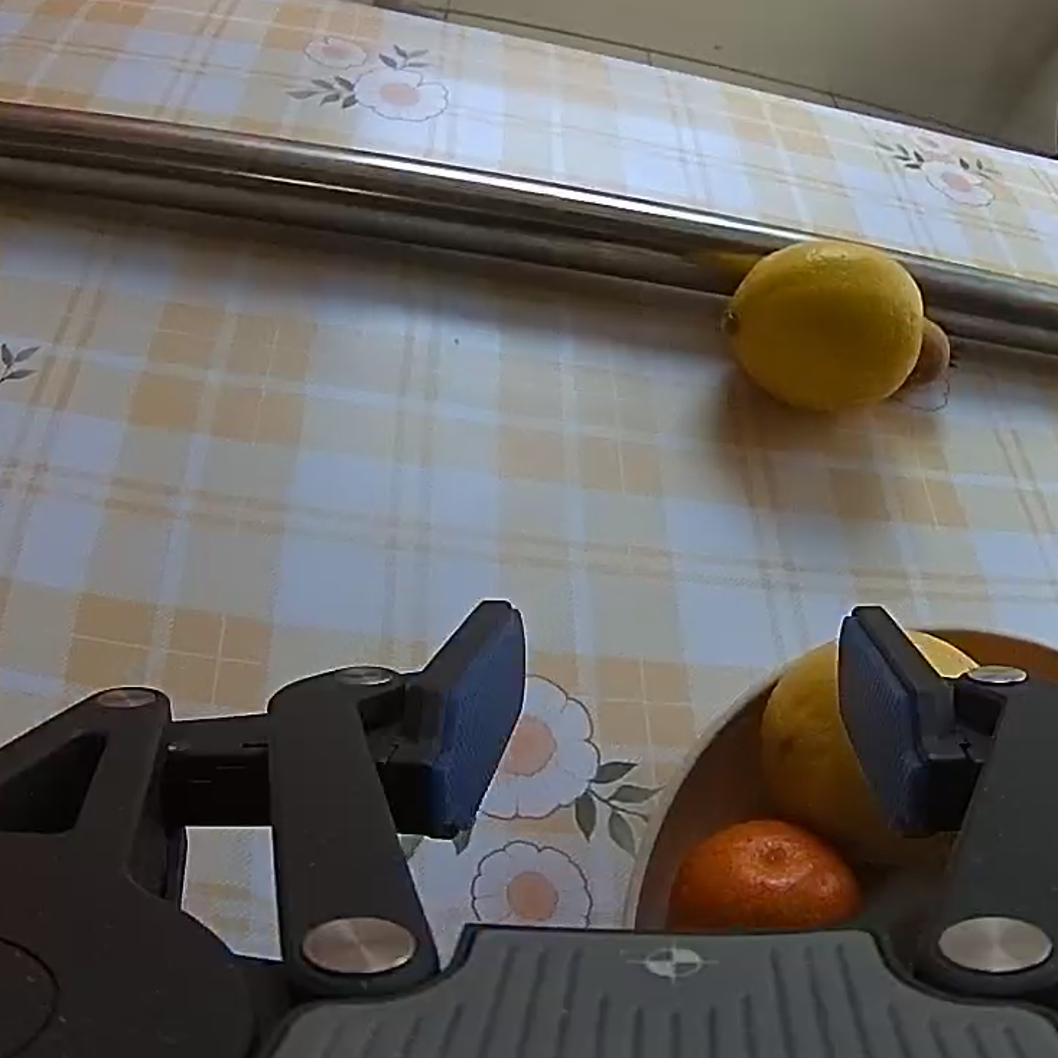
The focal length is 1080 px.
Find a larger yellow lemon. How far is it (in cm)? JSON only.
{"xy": [820, 325], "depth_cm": 32.5}
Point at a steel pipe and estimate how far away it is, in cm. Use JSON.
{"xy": [82, 155], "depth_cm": 30.0}
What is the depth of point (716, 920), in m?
0.194
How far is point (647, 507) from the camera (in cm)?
30.6
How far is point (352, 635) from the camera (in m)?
0.247
